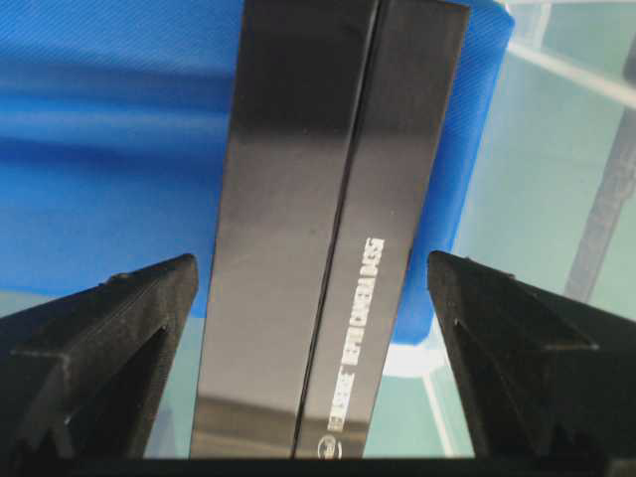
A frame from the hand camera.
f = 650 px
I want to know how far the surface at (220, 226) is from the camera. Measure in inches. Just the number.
7

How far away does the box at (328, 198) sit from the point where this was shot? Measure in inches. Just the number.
7

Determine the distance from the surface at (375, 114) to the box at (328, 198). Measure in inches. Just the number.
1

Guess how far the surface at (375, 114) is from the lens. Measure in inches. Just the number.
6

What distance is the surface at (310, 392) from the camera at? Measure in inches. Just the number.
7

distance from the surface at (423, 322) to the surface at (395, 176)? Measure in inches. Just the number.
5

